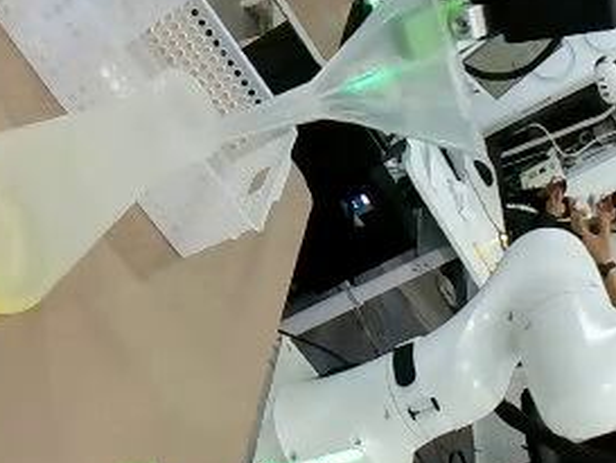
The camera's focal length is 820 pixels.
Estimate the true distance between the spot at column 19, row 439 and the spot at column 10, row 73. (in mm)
275 mm
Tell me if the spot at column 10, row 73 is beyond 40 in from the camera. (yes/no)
no
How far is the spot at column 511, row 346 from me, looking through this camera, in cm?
Roughly 83.8 cm from the viewpoint.
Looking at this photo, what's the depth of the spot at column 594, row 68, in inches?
It's roughly 126.8 in from the lens.
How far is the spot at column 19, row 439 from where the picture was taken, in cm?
The camera is 41.9 cm from the spot at column 19, row 439.
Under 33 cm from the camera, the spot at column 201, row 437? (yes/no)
no
